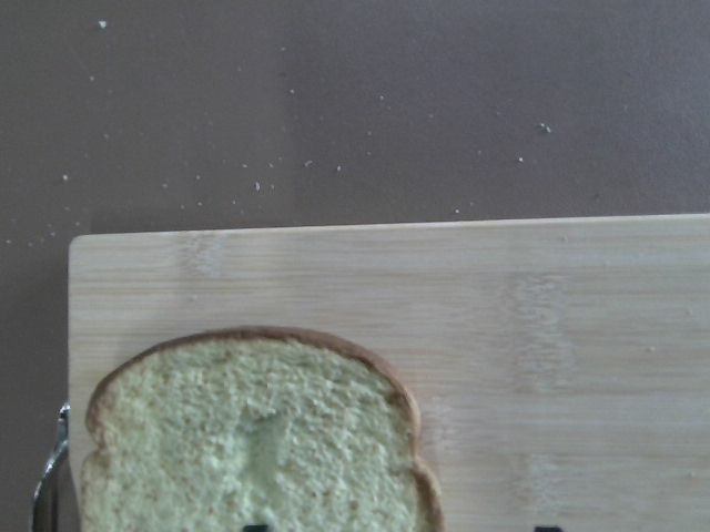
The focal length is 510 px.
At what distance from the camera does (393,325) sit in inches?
6.66

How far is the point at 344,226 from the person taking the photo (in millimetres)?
174

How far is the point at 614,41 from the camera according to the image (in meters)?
0.180

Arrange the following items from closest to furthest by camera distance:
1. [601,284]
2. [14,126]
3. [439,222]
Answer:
[601,284] < [439,222] < [14,126]

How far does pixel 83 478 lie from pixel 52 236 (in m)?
0.096

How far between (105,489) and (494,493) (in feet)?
0.398

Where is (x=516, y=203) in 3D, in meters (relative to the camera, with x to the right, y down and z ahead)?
(0.057, -0.022, 0.182)

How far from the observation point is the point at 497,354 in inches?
6.48

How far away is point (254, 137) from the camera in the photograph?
19.5cm

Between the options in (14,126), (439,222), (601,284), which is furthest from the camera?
(14,126)

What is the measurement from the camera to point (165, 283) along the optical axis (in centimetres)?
17.9

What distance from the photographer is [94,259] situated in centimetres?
18.3

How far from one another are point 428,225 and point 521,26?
8.2cm

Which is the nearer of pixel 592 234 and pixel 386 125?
pixel 592 234

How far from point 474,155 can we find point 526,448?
101mm

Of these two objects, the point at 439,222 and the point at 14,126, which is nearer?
the point at 439,222

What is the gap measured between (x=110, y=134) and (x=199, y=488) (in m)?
0.137

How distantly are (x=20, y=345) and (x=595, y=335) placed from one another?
21.3 centimetres

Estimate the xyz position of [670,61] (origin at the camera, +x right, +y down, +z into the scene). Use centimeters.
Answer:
(10.9, -7.1, 17.7)

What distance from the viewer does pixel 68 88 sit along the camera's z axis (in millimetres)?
205

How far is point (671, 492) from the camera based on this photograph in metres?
0.157

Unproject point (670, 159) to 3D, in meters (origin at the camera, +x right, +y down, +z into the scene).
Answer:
(0.108, -0.036, 0.176)

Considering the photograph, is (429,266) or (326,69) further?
(326,69)
